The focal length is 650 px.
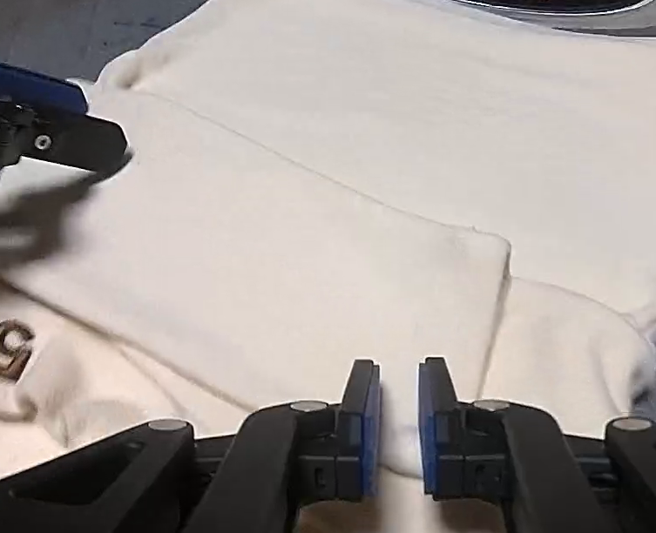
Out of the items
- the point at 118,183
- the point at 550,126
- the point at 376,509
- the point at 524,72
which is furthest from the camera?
the point at 524,72

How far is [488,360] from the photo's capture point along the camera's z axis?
16.1cm

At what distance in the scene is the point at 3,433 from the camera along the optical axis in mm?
168

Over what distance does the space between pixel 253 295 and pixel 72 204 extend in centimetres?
8.0

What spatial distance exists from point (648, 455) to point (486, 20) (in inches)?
11.74

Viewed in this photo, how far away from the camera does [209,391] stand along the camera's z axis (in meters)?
0.173

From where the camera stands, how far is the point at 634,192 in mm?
228

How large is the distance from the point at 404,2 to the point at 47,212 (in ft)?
0.750

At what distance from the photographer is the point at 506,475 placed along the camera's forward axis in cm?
8.9

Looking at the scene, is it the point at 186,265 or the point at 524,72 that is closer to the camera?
the point at 186,265

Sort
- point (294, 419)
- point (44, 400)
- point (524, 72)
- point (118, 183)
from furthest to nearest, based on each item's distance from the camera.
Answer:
point (524, 72)
point (118, 183)
point (44, 400)
point (294, 419)

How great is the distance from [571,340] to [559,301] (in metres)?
0.014

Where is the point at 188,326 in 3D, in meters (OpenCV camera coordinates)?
(-0.041, 0.018, 0.186)

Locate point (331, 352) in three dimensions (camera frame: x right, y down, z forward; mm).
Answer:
(1, 22, 168)

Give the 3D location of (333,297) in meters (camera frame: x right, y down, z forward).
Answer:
(0.001, 0.009, 0.189)

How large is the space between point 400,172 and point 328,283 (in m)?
0.072

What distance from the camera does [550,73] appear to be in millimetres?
289

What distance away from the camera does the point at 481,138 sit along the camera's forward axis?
0.258 metres

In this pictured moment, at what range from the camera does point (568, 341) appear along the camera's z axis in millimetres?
168

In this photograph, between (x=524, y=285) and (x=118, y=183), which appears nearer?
(x=524, y=285)

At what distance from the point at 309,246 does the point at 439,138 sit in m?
0.090

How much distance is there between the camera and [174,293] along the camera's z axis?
193 millimetres

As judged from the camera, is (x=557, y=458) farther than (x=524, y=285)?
No
